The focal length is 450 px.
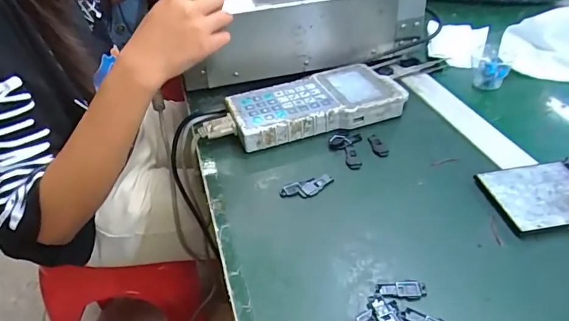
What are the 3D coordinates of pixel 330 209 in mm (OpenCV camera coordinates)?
(46, 48, 442)

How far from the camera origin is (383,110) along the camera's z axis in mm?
535

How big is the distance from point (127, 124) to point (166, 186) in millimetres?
148

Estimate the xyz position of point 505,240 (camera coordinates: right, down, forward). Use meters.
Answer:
(0.193, 0.069, 0.388)

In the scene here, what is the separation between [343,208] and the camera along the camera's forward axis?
44.1cm

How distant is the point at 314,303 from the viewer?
1.159ft

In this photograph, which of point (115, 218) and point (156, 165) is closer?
point (115, 218)

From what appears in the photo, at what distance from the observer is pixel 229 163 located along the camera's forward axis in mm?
500

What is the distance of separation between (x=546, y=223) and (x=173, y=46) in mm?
416

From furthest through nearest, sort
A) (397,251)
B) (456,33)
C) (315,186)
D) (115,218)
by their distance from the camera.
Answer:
(456,33) → (115,218) → (315,186) → (397,251)

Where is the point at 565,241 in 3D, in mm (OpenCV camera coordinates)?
(244, 70, 387)

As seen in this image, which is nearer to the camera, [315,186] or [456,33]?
[315,186]

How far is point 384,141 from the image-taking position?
1.666 feet

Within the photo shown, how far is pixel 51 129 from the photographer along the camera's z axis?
536mm

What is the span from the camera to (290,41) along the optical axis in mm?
610

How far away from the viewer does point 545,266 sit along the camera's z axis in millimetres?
367

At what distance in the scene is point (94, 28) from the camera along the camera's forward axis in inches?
30.77

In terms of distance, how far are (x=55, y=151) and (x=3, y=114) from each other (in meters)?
0.069

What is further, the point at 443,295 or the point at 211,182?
the point at 211,182

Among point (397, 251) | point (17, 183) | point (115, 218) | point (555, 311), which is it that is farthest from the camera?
point (115, 218)

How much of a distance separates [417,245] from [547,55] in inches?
17.51

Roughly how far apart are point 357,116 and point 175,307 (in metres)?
0.540

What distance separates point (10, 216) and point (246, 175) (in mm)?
282
